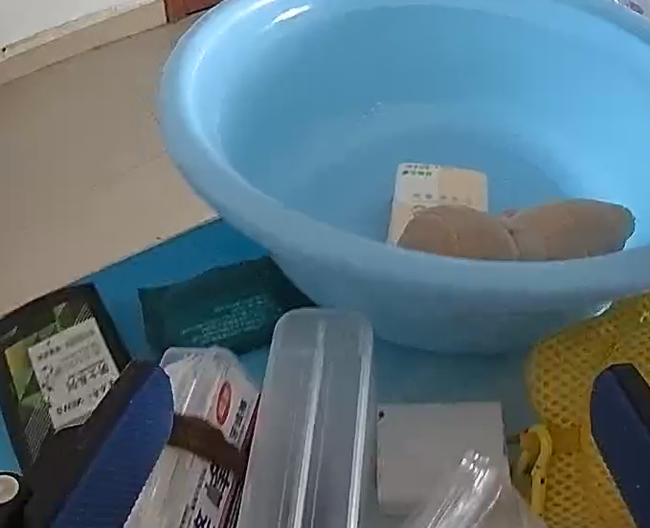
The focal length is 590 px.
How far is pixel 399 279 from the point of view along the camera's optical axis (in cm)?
15.0

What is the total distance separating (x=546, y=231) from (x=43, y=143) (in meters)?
1.25

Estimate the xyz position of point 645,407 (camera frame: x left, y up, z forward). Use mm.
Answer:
(-54, -26, 88)

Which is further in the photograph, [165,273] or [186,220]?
[186,220]

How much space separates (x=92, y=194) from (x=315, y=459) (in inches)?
41.83

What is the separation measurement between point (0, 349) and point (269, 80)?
0.572 feet

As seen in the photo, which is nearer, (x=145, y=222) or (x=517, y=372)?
(x=517, y=372)

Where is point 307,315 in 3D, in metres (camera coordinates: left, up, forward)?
(0.005, -0.016, 0.184)

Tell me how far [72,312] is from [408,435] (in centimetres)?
14.3

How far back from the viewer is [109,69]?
4.551 ft

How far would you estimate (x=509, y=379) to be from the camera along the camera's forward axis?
230 millimetres

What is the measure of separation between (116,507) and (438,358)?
0.17 metres

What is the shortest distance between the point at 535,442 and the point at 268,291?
0.13 meters

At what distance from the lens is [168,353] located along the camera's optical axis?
0.18m

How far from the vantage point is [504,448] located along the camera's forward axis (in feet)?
0.61

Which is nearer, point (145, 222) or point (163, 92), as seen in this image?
point (163, 92)

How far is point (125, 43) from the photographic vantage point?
1.48 m

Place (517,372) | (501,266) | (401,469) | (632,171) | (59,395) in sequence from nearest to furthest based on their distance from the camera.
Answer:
(501,266) < (401,469) < (59,395) < (517,372) < (632,171)

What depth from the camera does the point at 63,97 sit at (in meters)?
1.31

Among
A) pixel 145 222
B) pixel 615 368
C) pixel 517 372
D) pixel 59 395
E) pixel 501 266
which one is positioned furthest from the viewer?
pixel 145 222

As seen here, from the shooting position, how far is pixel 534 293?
0.14 metres

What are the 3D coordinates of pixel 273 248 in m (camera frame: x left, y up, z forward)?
(0.014, 0.004, 0.165)

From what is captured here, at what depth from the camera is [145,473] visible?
0.10 metres
